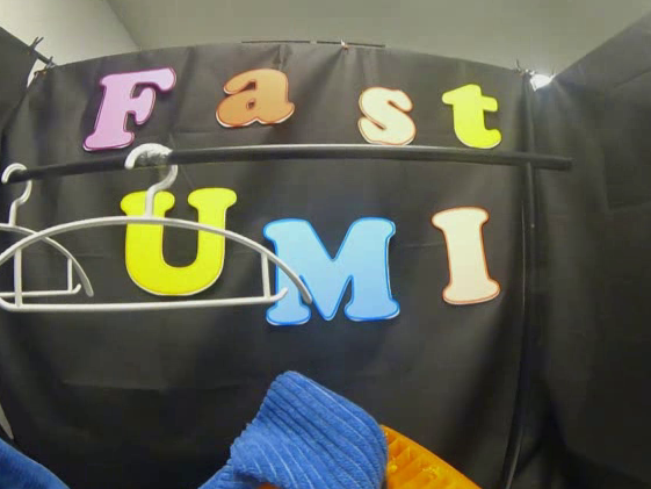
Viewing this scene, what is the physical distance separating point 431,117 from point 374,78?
0.748ft

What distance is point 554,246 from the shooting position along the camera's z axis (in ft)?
3.013

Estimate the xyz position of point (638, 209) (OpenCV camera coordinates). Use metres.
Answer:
(0.719, -0.103, 0.634)

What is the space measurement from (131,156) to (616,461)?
1.071 m

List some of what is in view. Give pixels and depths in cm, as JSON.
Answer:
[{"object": "blue garment", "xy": [311, 448], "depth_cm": 10.4}]

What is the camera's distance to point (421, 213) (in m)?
0.985

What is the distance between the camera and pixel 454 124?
105.5 cm

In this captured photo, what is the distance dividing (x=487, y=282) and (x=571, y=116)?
0.663 meters

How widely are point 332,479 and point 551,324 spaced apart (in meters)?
0.992

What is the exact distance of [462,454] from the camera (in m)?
0.824

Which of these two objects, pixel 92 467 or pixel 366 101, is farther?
pixel 366 101

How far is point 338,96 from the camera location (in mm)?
1024

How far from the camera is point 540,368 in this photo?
33.33 inches

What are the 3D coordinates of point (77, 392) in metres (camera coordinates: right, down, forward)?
(-0.593, 0.374, 0.659)

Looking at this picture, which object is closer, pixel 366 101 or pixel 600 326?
pixel 600 326

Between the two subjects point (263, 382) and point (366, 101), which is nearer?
point (263, 382)

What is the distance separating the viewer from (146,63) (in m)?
0.955

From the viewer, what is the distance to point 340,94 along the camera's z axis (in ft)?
3.368
